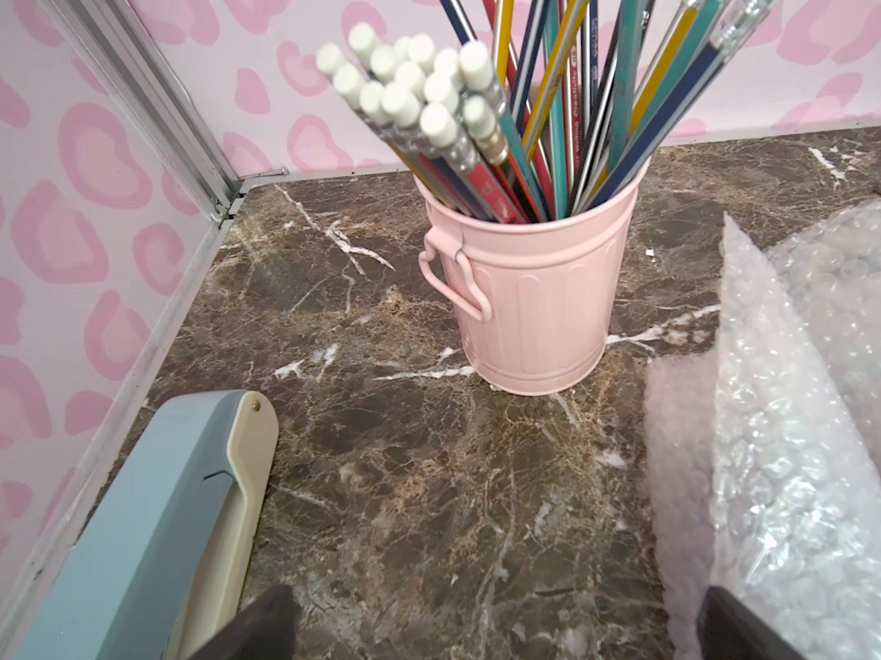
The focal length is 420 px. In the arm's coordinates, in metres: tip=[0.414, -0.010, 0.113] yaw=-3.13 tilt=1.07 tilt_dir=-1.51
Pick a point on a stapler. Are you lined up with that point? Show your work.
Stapler: pixel (158, 548)
Going straight down, the gripper lands at: (516, 639)
Offset right in the image ≈ -0.138 m
Offset up in the image ≈ 0.027 m
Image right, in the arm's axes = (cos(yaw), sin(yaw)) = (cos(-3.13), sin(-3.13)) = (-1.000, -0.012)
Image up, in the arm's axes = (-sin(yaw), cos(yaw)) = (0.012, -1.000)
Move = offset right × image right + offset up × image up = -0.138 × (-1.000, -0.012) + 0.027 × (0.012, -1.000) = (0.138, -0.025) m
Target = tip + move = (0.414, -0.010) + (0.138, -0.025) = (0.552, -0.035) m
Distance to move = √(0.138² + (-0.025)²) = 0.140 m
Lined up (within 0.02 m)? 0.140 ≥ 0.02, so no
